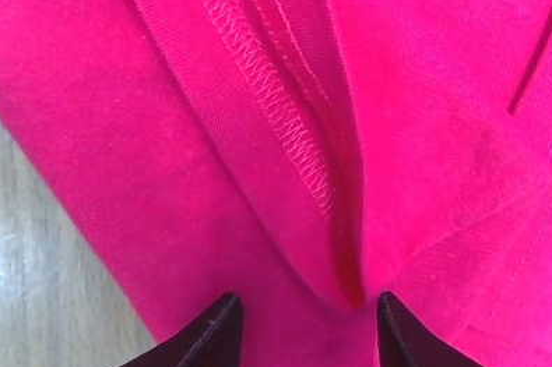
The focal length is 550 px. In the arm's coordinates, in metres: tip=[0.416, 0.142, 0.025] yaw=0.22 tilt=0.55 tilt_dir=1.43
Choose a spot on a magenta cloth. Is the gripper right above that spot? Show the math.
Magenta cloth: at (487, 108)
Spot straight below the gripper: (302, 295)
Gap right in the picture ≈ 0.050 m
Gap up in the picture ≈ 0.050 m
Picture right, in the arm's axes = (cos(yaw), sin(yaw)) = (cos(0.22), sin(0.22)) = (0.976, 0.218)
Picture up, in the arm's axes = (-sin(yaw), cos(yaw)) = (-0.218, 0.976)
Move = gap right × picture right + gap up × picture up = 0.050 × (0.976, 0.218) + 0.050 × (-0.218, 0.976) = (0.038, 0.060) m
Goal = tip + move = (0.416, 0.142) + (0.038, 0.060) = (0.454, 0.202) m
Length of the move = √(0.038² + 0.060²) = 0.071 m
Lined up (within 0.02 m)? 0.071 ≥ 0.02, so no
